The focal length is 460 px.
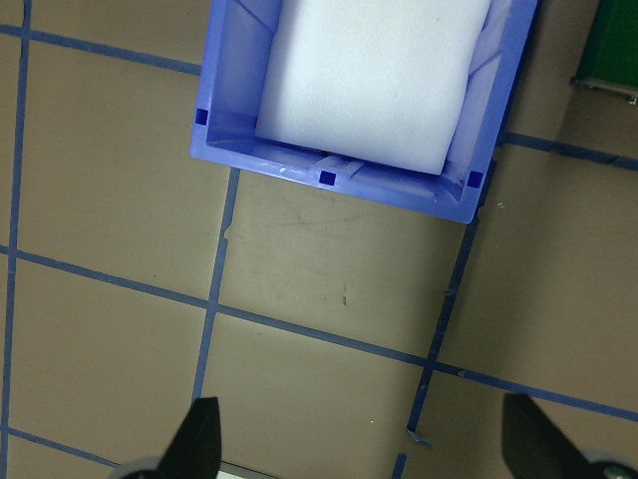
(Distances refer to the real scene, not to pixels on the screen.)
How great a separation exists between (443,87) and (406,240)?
0.144 meters

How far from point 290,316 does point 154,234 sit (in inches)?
6.64

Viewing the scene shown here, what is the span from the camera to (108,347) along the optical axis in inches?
20.75

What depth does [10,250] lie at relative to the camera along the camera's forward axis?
1.698 ft

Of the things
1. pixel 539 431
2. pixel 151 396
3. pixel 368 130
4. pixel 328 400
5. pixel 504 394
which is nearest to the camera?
pixel 539 431

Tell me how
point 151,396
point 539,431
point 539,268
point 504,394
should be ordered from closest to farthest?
1. point 539,431
2. point 539,268
3. point 504,394
4. point 151,396

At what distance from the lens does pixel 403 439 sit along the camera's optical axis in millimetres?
496

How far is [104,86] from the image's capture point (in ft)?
1.512

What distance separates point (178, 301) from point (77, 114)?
22.0 centimetres

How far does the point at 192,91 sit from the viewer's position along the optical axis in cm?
44.9

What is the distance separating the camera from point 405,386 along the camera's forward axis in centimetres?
48.2

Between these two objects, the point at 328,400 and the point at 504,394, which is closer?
the point at 504,394

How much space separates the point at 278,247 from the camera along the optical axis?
1.542 ft

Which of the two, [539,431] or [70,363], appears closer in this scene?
[539,431]

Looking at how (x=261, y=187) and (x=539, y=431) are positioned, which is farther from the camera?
(x=261, y=187)

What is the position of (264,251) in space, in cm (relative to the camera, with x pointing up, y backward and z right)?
(-1.2, -47.3, -6.0)

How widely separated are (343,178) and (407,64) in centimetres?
14.4

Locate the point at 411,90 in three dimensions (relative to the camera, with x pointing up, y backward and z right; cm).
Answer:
(12.7, -39.1, 7.5)

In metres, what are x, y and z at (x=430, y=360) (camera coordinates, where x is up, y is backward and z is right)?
(-0.123, -0.472, 0.110)

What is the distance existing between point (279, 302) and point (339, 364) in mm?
91

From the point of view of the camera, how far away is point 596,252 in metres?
0.425

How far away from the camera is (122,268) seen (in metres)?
0.502

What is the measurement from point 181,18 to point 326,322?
1.078 ft
